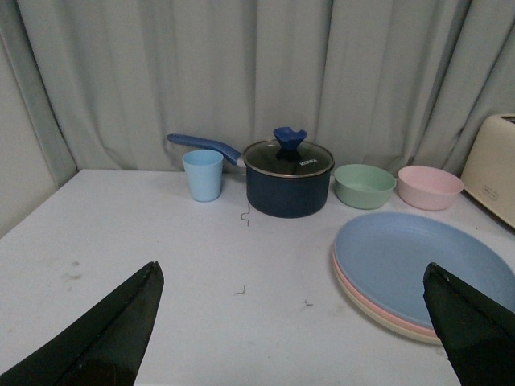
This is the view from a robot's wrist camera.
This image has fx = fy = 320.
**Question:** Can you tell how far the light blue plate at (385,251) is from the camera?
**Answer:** 49.3 cm

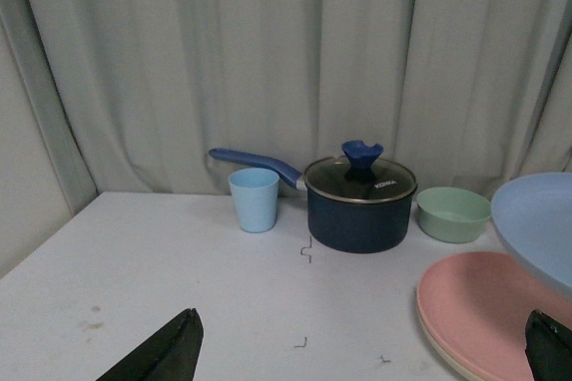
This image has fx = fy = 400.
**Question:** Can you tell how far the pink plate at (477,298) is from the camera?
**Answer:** 48.8 cm

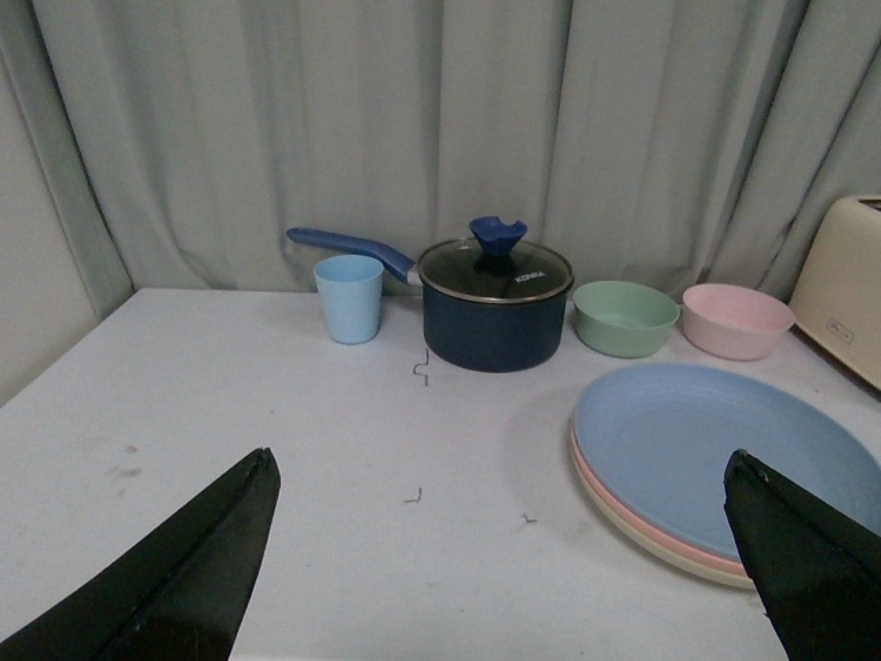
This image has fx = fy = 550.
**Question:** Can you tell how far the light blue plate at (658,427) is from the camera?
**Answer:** 49.5 cm

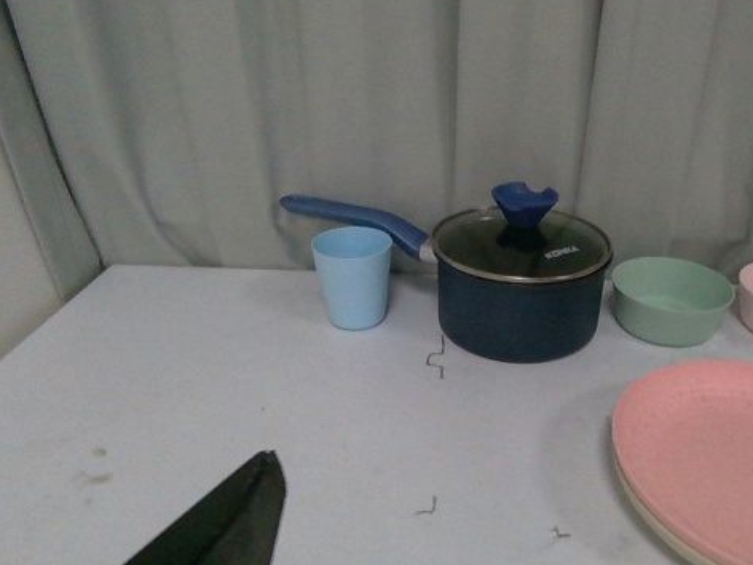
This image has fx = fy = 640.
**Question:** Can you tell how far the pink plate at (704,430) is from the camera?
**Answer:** 49.5 cm

